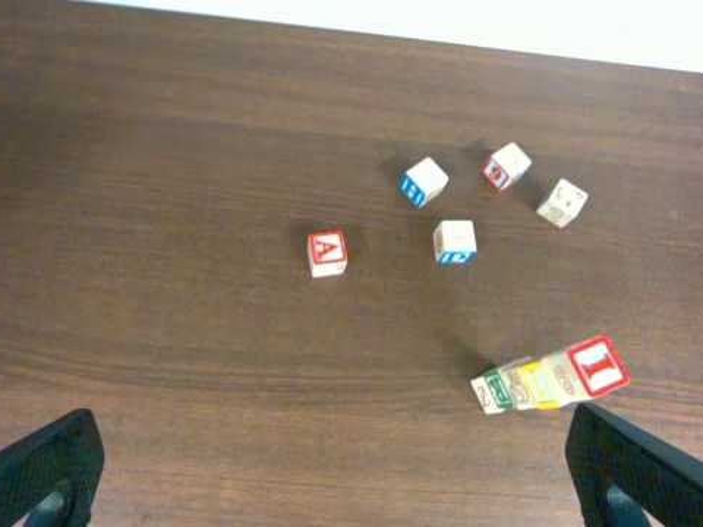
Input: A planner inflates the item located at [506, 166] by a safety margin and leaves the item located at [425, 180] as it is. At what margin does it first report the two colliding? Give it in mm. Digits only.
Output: 54
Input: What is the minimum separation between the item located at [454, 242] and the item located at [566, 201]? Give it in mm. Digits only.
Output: 84
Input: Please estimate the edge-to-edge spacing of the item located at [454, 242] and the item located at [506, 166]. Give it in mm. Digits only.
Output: 70
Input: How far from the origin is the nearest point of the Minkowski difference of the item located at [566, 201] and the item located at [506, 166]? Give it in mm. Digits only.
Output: 32
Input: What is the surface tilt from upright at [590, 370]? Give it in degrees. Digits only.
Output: 88
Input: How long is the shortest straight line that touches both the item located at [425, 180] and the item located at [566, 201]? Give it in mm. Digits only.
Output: 100
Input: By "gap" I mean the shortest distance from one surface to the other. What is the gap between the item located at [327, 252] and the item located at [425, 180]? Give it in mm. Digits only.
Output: 87
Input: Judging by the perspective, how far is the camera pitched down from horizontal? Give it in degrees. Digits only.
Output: 67
